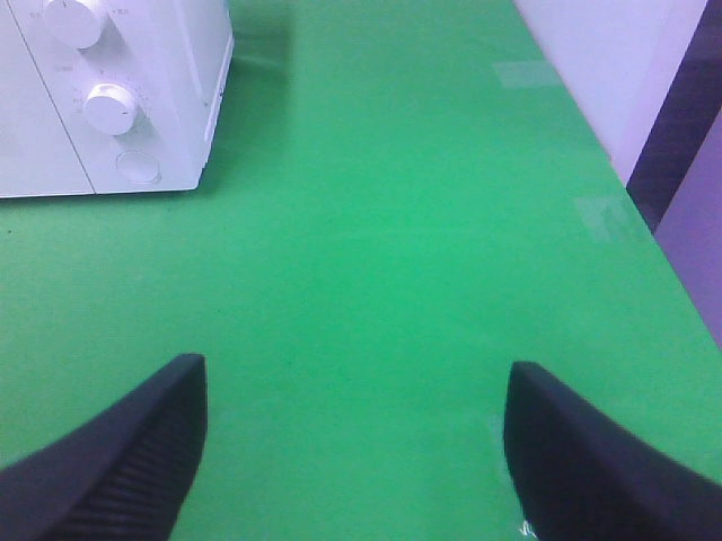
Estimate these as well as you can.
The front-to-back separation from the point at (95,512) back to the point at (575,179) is 0.470m.
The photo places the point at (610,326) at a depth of 0.422m.
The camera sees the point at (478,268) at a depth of 0.462m.
